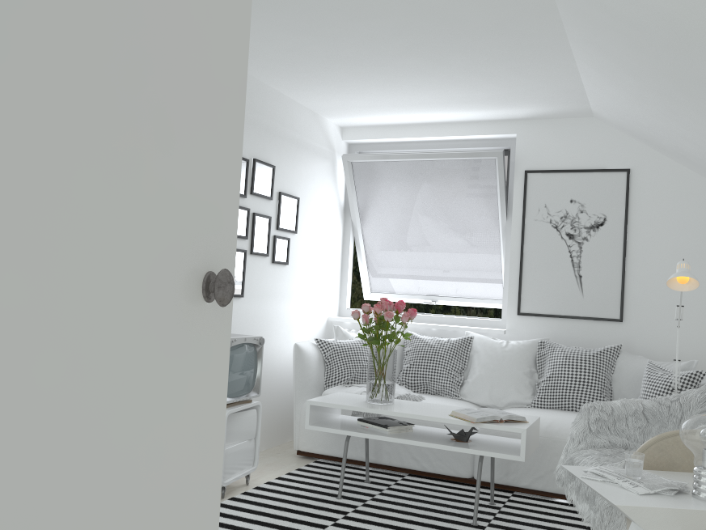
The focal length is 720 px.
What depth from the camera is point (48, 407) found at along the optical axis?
0.59 metres

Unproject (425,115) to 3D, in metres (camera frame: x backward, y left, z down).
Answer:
(-5.41, -0.54, -1.12)

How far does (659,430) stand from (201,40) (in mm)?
3243

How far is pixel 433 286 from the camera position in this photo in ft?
20.0

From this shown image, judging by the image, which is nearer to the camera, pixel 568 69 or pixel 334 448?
pixel 568 69

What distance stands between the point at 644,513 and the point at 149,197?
2.15m

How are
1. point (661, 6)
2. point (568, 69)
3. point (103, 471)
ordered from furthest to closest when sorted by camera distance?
point (568, 69), point (661, 6), point (103, 471)

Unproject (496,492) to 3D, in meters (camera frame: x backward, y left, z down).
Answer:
(-4.25, -0.84, 1.34)

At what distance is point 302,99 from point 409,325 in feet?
6.19

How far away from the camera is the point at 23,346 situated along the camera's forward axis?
1.85ft

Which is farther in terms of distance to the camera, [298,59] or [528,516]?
[298,59]

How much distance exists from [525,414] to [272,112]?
101 inches

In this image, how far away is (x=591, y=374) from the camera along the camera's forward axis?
15.0 ft

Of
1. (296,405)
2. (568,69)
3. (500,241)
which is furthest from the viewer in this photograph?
(500,241)

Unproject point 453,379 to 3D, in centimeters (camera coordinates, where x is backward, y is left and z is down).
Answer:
(-490, -68, 78)

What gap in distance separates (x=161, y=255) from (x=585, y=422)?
3.11 metres

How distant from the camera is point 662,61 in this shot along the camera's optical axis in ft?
10.4

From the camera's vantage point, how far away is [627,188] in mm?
5073

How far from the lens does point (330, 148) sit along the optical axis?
576cm

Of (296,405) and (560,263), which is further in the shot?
(560,263)

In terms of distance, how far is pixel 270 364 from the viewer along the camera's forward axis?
4989 millimetres

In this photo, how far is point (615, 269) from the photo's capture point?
16.7 ft

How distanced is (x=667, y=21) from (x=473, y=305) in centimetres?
351
